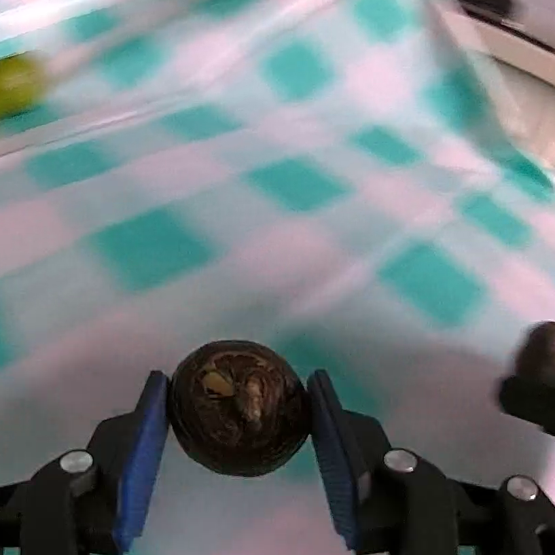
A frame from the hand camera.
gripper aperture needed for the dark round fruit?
3.8 cm
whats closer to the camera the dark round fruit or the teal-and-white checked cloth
The dark round fruit
